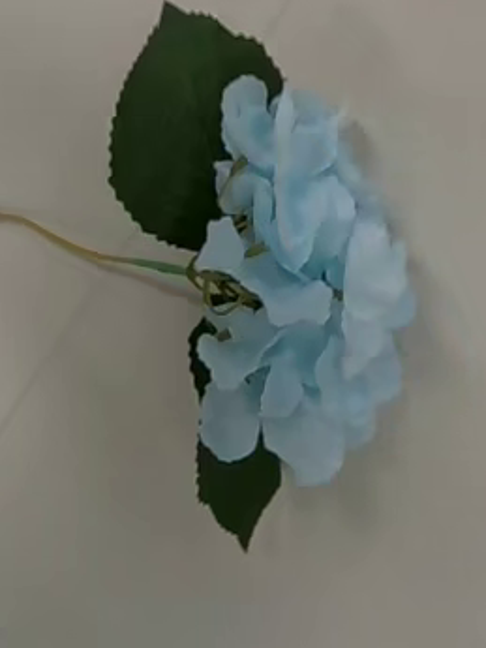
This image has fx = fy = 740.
Q1. From this vantage point, how far off is the surface at <430, 504>?
A1. 13.1 in

Q2. Work out how far the surface at <184, 62> is from the camera's viewpoint.
A2. 11.9 in

Q3. How far into the scene is the surface at <75, 588>, counting from the camera?
A3. 17.4 in

Q4. For this image, is the camera closer to the surface at <100, 515> or not, when compared with the surface at <370, 282>? (Y/N)
A4. N

